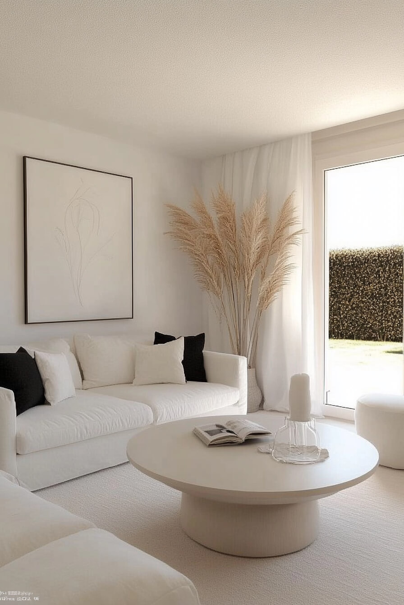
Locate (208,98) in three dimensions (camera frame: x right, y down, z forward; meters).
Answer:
(0.04, -1.48, 3.66)

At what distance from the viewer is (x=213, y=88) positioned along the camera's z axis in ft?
11.4

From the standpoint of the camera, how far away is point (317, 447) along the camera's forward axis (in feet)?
7.44

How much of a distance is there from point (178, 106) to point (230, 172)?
1.47 metres

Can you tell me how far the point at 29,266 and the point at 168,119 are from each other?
163 centimetres

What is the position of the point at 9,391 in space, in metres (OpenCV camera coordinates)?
(-1.02, 0.47, 2.67)

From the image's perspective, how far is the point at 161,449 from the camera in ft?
7.64

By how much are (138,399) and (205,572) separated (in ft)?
5.35

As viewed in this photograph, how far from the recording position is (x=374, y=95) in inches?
144

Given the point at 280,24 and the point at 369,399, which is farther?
the point at 369,399

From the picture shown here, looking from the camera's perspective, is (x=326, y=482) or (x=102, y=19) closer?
(x=326, y=482)

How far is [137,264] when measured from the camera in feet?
15.9

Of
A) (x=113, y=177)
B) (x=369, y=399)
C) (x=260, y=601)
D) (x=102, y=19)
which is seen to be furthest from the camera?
(x=113, y=177)

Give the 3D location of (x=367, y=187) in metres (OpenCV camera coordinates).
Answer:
(1.47, -1.02, 4.48)

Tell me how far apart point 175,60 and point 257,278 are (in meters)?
2.46

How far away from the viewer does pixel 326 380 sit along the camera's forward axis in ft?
15.5

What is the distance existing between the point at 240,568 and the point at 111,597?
117cm

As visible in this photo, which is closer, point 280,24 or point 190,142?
point 280,24

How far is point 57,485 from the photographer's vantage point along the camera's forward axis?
9.84ft

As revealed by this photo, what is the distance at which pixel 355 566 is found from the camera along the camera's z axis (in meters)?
2.08

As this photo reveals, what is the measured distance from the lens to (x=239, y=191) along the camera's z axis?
512 cm

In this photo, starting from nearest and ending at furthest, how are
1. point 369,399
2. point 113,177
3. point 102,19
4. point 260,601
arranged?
point 260,601 → point 102,19 → point 369,399 → point 113,177

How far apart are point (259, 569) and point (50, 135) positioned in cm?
355
